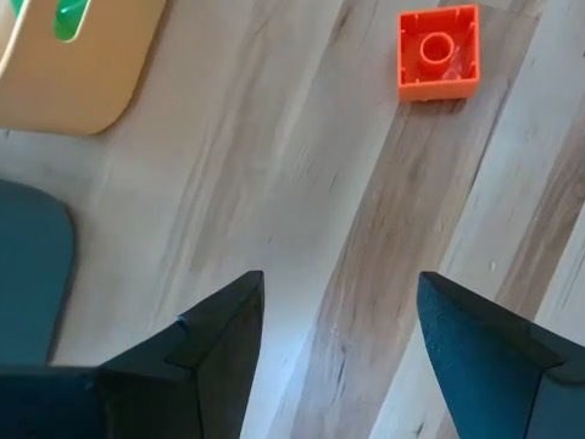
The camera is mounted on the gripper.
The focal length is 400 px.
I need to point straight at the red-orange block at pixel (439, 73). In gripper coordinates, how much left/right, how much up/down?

43 mm to the right, then 58 mm up

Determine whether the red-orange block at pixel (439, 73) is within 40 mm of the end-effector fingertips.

no

